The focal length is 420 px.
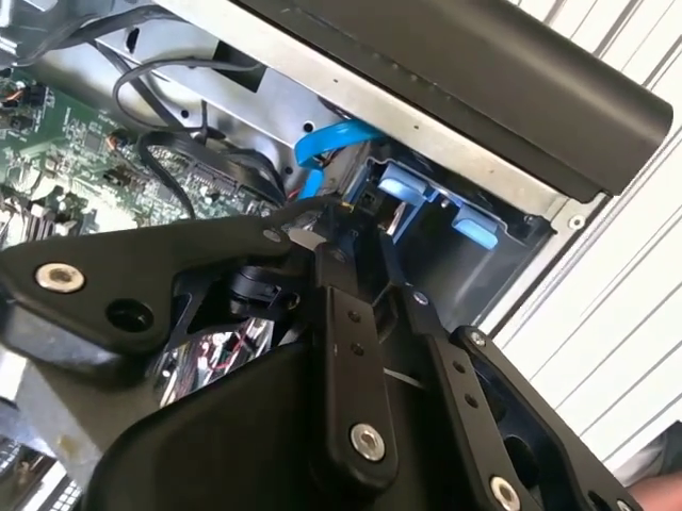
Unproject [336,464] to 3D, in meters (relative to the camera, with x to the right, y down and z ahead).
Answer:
(0.000, 0.031, 0.061)

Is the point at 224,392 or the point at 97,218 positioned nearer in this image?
the point at 224,392

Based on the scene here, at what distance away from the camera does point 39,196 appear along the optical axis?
317 mm

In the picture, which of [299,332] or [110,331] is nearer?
[110,331]

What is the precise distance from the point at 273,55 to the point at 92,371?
9.9 centimetres

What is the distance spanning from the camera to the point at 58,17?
160 mm

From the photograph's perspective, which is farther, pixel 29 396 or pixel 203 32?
pixel 203 32

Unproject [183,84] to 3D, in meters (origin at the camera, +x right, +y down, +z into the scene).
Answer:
(-0.074, -0.080, 0.199)

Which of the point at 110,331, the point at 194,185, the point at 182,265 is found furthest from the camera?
the point at 194,185

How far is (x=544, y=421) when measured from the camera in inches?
3.71

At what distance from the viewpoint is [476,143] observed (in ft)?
0.43

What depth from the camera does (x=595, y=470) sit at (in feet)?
0.28

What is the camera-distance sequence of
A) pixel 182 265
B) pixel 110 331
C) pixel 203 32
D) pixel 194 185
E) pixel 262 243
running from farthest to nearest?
pixel 194 185
pixel 203 32
pixel 262 243
pixel 182 265
pixel 110 331

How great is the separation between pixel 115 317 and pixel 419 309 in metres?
0.08

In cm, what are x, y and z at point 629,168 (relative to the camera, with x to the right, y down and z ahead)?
(8.8, -2.6, 12.7)

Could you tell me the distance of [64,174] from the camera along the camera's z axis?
1.011ft

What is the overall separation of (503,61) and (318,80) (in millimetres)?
54

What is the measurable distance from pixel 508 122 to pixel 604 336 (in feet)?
0.94

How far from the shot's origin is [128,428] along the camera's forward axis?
6.1 centimetres

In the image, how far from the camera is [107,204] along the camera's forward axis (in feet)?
1.03

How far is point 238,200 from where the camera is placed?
303mm

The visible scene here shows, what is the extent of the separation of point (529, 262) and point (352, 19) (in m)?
0.10

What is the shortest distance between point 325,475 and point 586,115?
0.402 feet
